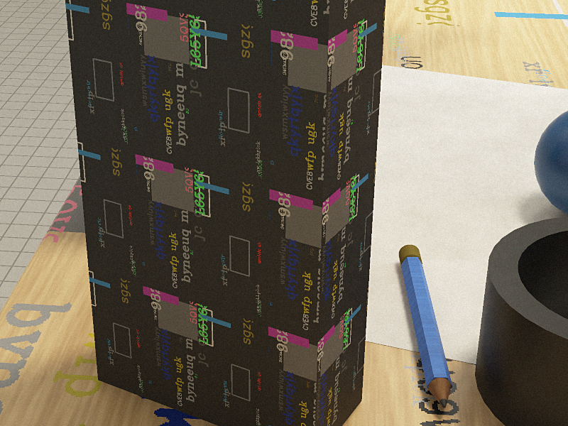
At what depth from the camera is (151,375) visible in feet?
1.252

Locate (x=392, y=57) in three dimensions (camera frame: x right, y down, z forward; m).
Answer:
(0.076, -0.109, 0.730)

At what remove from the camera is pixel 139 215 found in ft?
1.152

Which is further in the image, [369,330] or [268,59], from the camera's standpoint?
[369,330]

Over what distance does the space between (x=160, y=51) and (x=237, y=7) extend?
0.033 m

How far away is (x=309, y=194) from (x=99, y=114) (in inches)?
3.08

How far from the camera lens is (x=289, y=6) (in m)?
0.290

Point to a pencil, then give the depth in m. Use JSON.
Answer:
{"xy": [425, 324], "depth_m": 0.418}

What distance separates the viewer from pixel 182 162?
332 mm

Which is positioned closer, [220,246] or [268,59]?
[268,59]

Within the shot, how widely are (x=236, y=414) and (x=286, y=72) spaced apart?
0.132m

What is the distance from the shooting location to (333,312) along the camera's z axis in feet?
1.119

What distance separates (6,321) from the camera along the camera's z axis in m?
0.434

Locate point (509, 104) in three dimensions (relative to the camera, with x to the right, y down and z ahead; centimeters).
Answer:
(14.1, -6.8, 65.4)

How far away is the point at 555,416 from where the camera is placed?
0.357 meters

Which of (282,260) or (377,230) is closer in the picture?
(282,260)

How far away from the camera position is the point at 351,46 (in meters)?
0.303

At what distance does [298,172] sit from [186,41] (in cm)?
5.1
